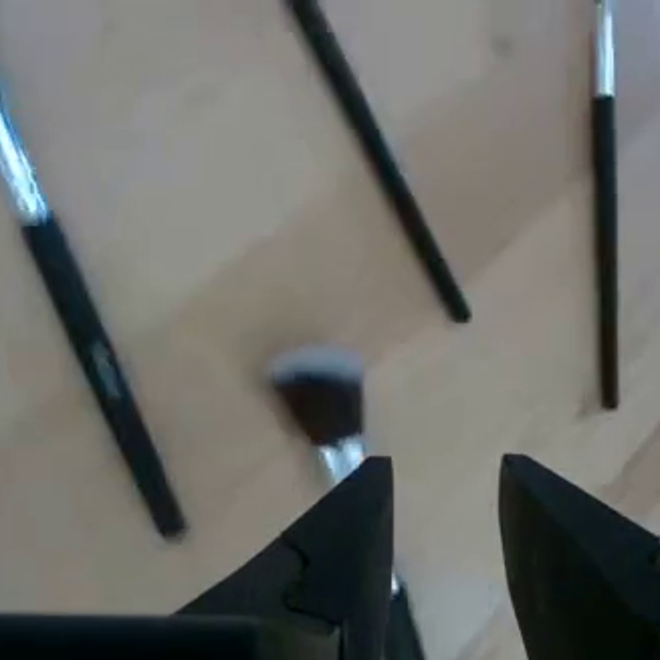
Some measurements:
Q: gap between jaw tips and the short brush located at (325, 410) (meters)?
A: 0.076 m
